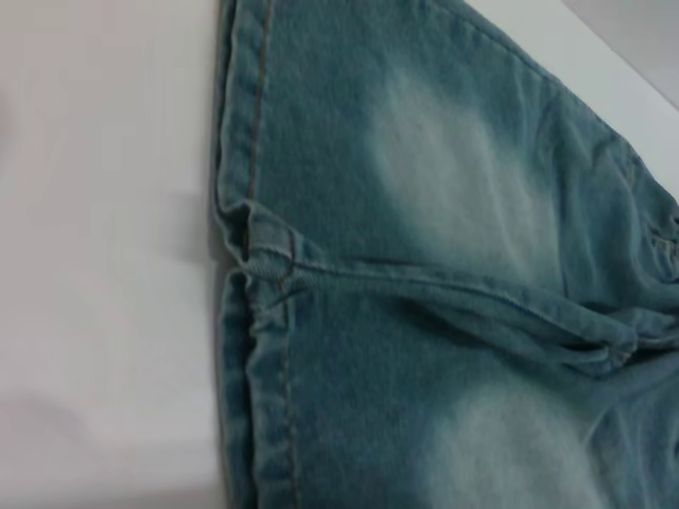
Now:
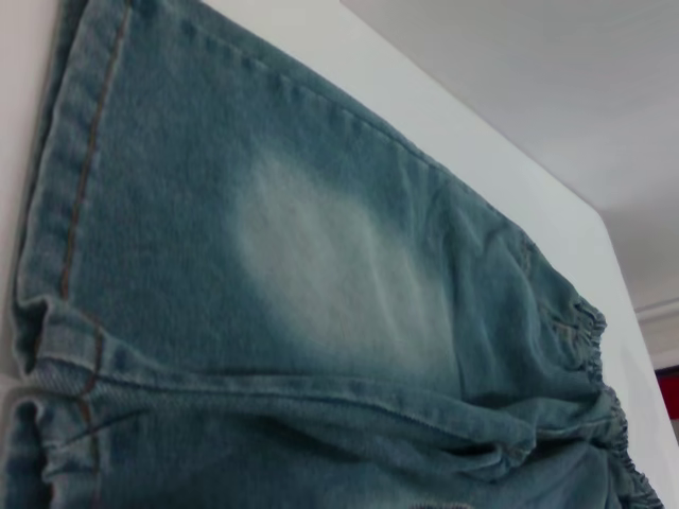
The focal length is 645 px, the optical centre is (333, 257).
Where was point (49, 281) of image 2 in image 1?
[240, 191]
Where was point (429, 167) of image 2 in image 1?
[542, 78]
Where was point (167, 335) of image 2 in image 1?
[326, 238]
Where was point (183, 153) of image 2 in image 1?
[330, 73]
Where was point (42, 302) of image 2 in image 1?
[244, 206]
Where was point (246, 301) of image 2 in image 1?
[385, 210]
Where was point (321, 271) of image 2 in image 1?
[445, 184]
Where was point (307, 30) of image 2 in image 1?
out of view
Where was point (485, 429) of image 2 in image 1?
[595, 329]
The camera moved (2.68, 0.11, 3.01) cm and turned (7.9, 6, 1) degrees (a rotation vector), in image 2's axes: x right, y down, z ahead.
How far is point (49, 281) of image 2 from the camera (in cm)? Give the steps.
Match in image 1: (240, 191)
Lens distortion: small
Corrected for the turn = (240, 191) rotated by (-7.9, -6, -1) degrees = (170, 282)
Parallax in x = 170 - 49 = 121 px
Pixels from centre = 170 - 333 = -163 px
Depth = (focal length * move right - pixels from centre * move ahead) / parallax = (645 * 2.68 - (-163) * 3.01) / 121 = (1728.6 - (-490.63)) / 121 = 2219.23 / 121 = 18.3 cm
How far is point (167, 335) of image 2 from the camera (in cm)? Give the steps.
Match in image 1: (326, 238)
Lens distortion: small
Corrected for the turn = (326, 238) rotated by (-7.9, -6, -1) degrees = (258, 328)
Parallax in x = 258 - 167 = 91 px
Pixels from centre = 258 - 333 = -75 px
Depth = (focal length * move right - pixels from centre * move ahead) / parallax = (645 * 2.68 - (-75) * 3.01) / 91 = (1728.6 - (-225.75)) / 91 = 1954.35 / 91 = 21.5 cm
